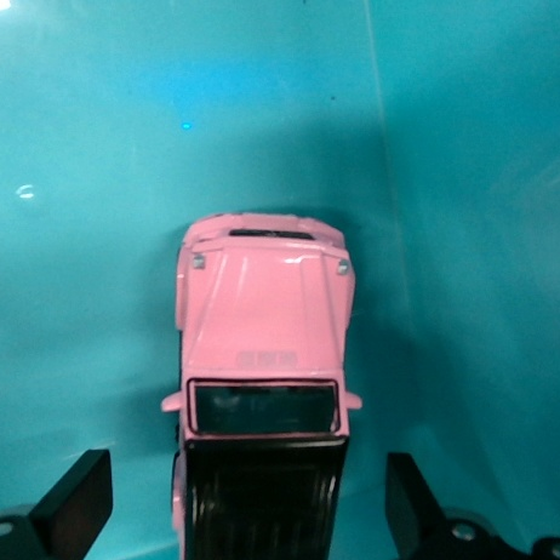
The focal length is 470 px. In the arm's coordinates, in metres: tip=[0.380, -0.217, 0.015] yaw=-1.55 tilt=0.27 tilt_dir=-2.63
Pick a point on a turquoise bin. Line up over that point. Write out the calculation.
Turquoise bin: at (481, 142)
Going straight down, the gripper lands at: (253, 463)
Gap right in the picture ≈ 0.053 m
Gap up in the picture ≈ 0.107 m
Picture right, in the arm's axes = (cos(yaw), sin(yaw)) = (cos(-1.55), sin(-1.55)) = (0.021, -1.000)
Picture up, in the arm's axes = (-sin(yaw), cos(yaw)) = (1.000, 0.021)
Move = gap right * picture right + gap up * picture up = 0.053 * (0.021, -1.000) + 0.107 * (1.000, 0.021) = (0.108, -0.051) m
New position = tip + move = (0.380, -0.217) + (0.108, -0.051) = (0.488, -0.268) m
Length of the move = sqrt(0.108^2 + (-0.051)^2) = 0.119 m
Lined up before moving (within 0.02 m)? 0.119 >= 0.02, so no
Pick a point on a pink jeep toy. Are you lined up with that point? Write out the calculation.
Pink jeep toy: at (263, 403)
Going straight down, the gripper lands at: (253, 463)
Gap right in the picture ≈ 0.002 m
Gap up in the picture ≈ 0.042 m
Picture right, in the arm's axes = (cos(yaw), sin(yaw)) = (cos(-1.55), sin(-1.55)) = (0.021, -1.000)
Picture up, in the arm's axes = (-sin(yaw), cos(yaw)) = (1.000, 0.021)
Move = gap right * picture right + gap up * picture up = 0.002 * (0.021, -1.000) + 0.042 * (1.000, 0.021) = (0.042, -0.001) m
New position = tip + move = (0.380, -0.217) + (0.042, -0.001) = (0.422, -0.218) m
Length of the move = sqrt(0.042^2 + (-0.001)^2) = 0.042 m
Lined up (within 0.02 m)? 0.042 >= 0.02, so no
